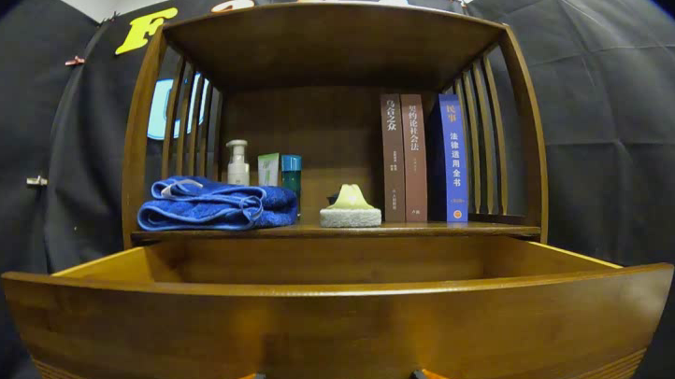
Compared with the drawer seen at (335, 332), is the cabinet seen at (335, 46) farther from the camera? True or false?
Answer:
true
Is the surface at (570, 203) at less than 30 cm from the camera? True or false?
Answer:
false
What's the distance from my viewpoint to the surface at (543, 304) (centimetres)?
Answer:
About 12.4 cm from the camera.
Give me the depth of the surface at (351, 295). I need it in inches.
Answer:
It's about 4.8 in away.
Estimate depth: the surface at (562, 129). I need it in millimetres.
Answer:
753 mm, roughly.
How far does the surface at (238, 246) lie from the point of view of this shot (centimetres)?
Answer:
Close to 37.2 cm.
